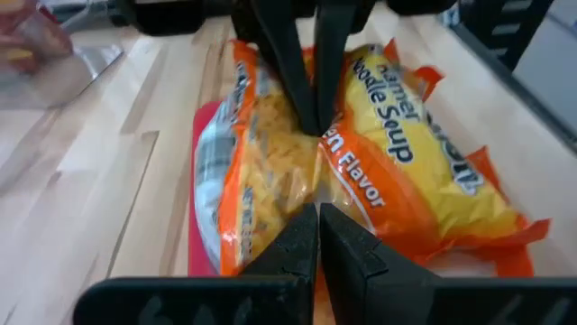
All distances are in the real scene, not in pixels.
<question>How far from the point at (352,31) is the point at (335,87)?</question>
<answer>About 6.1 centimetres apart.</answer>
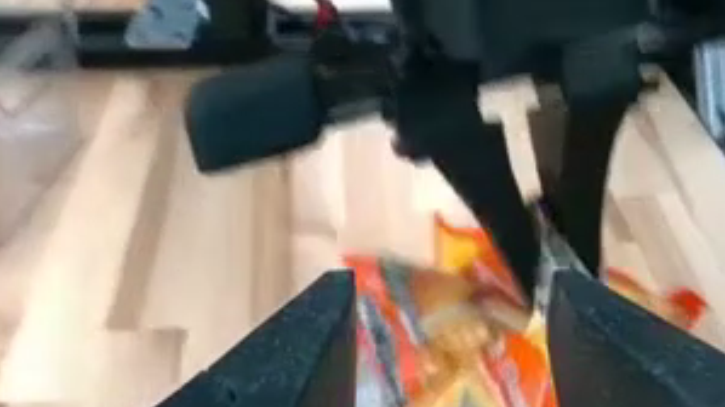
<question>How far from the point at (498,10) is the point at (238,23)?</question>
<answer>About 48.9 centimetres apart.</answer>
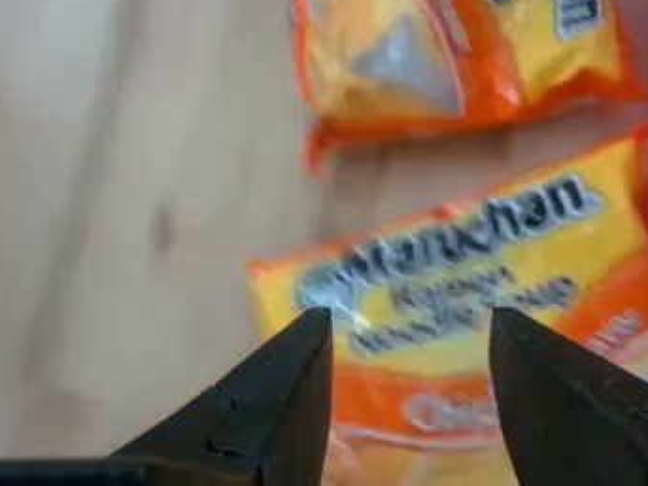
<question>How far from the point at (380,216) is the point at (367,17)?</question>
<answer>About 7.0 centimetres apart.</answer>
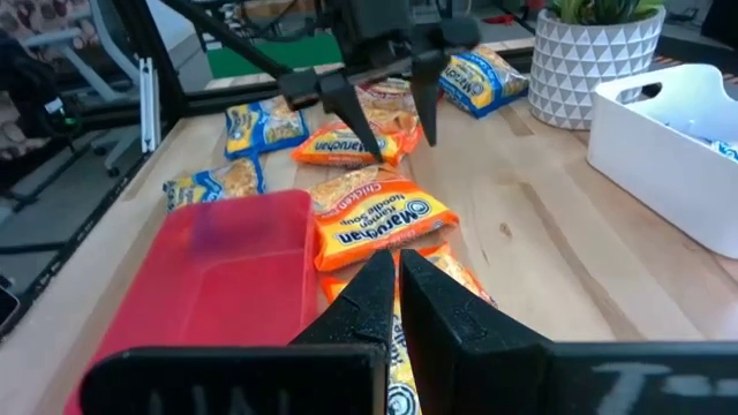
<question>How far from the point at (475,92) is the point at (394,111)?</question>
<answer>About 12.4 centimetres apart.</answer>
